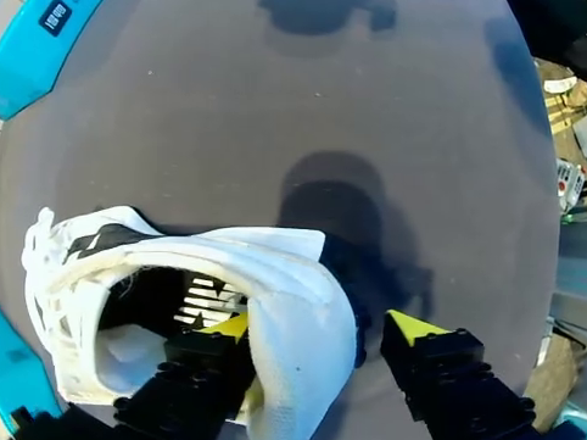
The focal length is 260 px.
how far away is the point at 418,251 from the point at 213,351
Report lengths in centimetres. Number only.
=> 14.3
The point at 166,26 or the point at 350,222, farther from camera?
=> point at 166,26
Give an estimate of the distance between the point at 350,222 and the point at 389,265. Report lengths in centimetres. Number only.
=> 3.9
